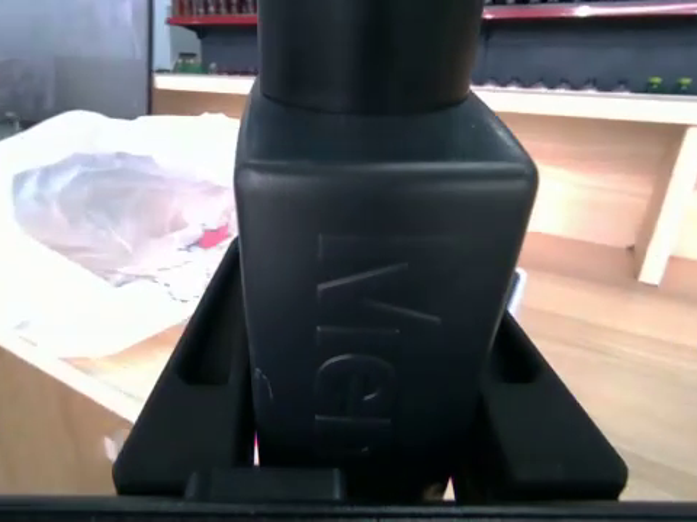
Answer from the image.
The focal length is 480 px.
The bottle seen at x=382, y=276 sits 2.4 inches from the camera.
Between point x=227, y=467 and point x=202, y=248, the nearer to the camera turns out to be point x=227, y=467.
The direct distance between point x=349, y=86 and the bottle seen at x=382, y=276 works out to 1.0 inches.
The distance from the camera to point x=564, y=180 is 22.5 inches.
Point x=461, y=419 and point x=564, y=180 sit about 22.0 inches from each other.
